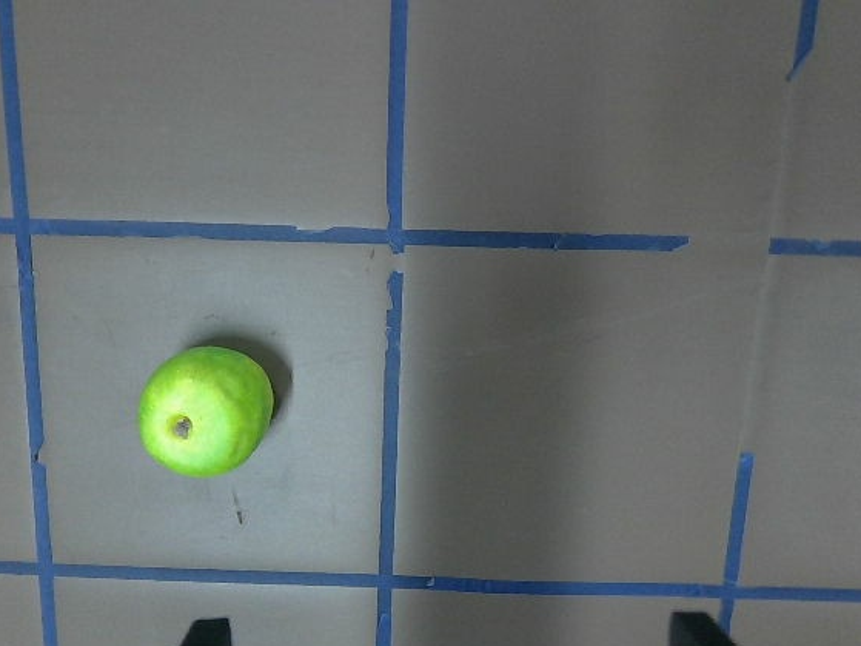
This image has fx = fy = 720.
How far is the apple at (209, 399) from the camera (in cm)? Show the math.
Real size ≈ 7.8 cm
Opposite edges: (174, 471), (234, 351)
Apparent size = √((234 - 174)² + (471 - 351)²) = 134 px
Depth = focal length × real size / apparent size = 720 × 7.8 / 134 = 41.9 cm
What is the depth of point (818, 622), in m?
0.515
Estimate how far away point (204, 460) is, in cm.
41.1
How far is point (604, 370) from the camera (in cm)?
46.9
